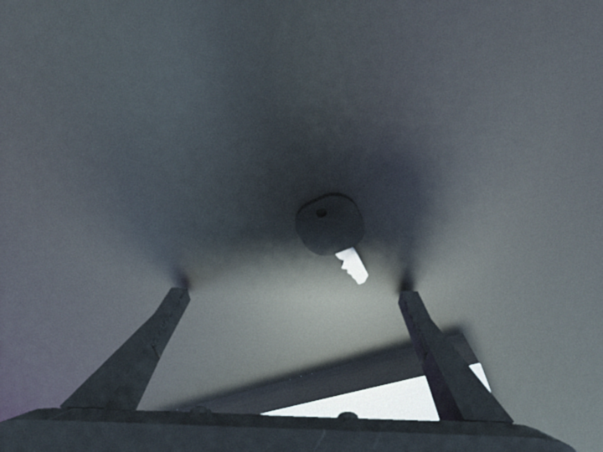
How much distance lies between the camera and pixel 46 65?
0.247ft

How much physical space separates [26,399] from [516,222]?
1.071 ft

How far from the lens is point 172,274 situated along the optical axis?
0.383 ft

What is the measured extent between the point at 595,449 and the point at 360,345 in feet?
0.72

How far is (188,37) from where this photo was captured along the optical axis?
0.230 feet

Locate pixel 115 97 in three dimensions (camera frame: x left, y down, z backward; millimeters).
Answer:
(58, -40, -79)

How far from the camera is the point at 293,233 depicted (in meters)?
0.10

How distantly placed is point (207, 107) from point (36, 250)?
10.6 centimetres

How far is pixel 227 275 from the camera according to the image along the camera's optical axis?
11.5cm

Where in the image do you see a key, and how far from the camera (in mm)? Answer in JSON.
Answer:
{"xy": [333, 230], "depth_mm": 97}

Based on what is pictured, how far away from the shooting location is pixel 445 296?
0.12 m

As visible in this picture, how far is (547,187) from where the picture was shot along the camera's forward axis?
87 mm

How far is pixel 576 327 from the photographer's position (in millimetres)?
123

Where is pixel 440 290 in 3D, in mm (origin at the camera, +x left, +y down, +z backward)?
(-62, 29, -114)
